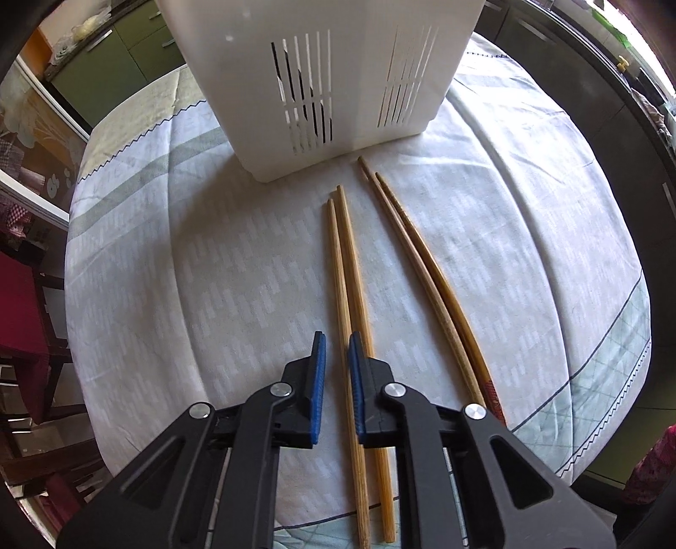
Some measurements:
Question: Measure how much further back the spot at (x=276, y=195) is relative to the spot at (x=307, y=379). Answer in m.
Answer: approx. 0.066 metres

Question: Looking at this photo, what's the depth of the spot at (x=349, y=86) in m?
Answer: approx. 0.099 metres

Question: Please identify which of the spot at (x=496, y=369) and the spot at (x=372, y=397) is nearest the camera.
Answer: the spot at (x=372, y=397)

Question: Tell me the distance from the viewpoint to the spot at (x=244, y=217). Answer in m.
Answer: approx. 0.150 metres

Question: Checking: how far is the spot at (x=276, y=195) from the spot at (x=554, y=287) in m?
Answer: approx. 0.204 metres

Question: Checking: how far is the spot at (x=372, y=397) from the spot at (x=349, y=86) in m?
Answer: approx. 0.131 metres

